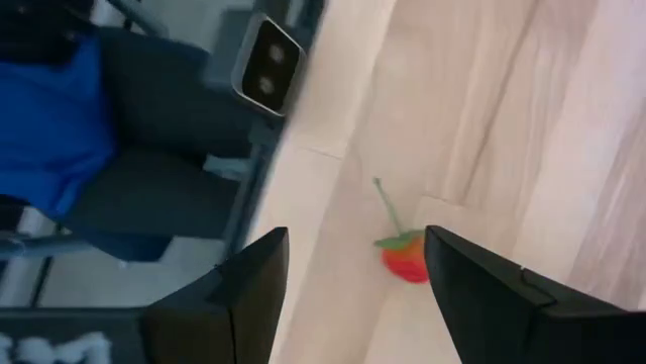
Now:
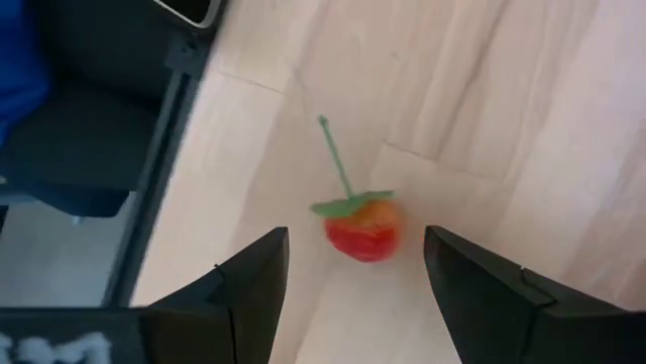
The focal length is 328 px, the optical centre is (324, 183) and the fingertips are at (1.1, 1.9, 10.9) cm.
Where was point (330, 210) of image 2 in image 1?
[386, 244]
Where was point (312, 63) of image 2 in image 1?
[364, 138]
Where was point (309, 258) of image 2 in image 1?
[370, 281]
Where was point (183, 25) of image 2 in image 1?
[263, 113]
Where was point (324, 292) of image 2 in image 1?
[383, 308]
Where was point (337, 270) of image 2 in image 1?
[393, 290]
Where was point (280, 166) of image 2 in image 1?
[343, 213]
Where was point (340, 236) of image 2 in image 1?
[394, 263]
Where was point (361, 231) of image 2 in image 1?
[410, 259]
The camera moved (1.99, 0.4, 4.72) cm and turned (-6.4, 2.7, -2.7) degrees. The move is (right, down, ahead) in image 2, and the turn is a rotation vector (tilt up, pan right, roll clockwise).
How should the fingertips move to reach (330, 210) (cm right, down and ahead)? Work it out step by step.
Match in image 1: (386, 244)
Lens distortion: small
With the camera's turn undone = (386, 244) rotated by (6.4, -2.7, 2.7) degrees = (367, 209)
Disparity in x = 367 − 330 = 37 px
Pixels from centre = 367 − 324 = 43 px
Depth = (focal length × move right − pixels from centre × move ahead) ÷ disparity = (328 × 1.99 − 43 × 4.72) ÷ 37 = (652.72 − 202.96) ÷ 37 = 449.76 ÷ 37 = 12.2 cm
Right of the camera = (x − centre x) × depth ÷ focal length = (330 − 324) × 12.2 ÷ 328 = 0.2 cm
Down from the camera = (y − centre y) × depth ÷ focal length = (210 − 183) × 12.2 ÷ 328 = 1.0 cm
Offset = (right, down, depth) − fingertips = (0.2, 1.0, 12.2) − (1.1, 1.9, 10.9) = (-0.9, -0.9, 1.3) cm
Would closing now pinch that exact spot? maybe
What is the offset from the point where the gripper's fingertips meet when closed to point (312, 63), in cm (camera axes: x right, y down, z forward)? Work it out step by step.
Match in image 1: (364, 138)
Lens distortion: small
With the camera's turn undone = (364, 138) rotated by (6.4, -2.7, 2.7) degrees = (352, 102)
Disparity in x = 352 − 312 = 40 px
Pixels from centre = 352 − 324 = 28 px
Depth = (focal length × move right − pixels from centre × move ahead) ÷ disparity = (328 × 1.99 − 28 × 4.72) ÷ 40 = (652.72 − 132.16) ÷ 40 = 520.56 ÷ 40 = 13.0 cm
Right of the camera = (x − centre x) × depth ÷ focal length = (312 − 324) × 13.0 ÷ 328 = -0.5 cm
Down from the camera = (y − centre y) × depth ÷ focal length = (63 − 183) × 13.0 ÷ 328 = -4.8 cm
Offset = (right, down, depth) − fingertips = (-0.5, -4.8, 13.0) − (1.1, 1.9, 10.9) = (-1.6, -6.7, 2.1) cm
Would closing now pinch that exact spot? no
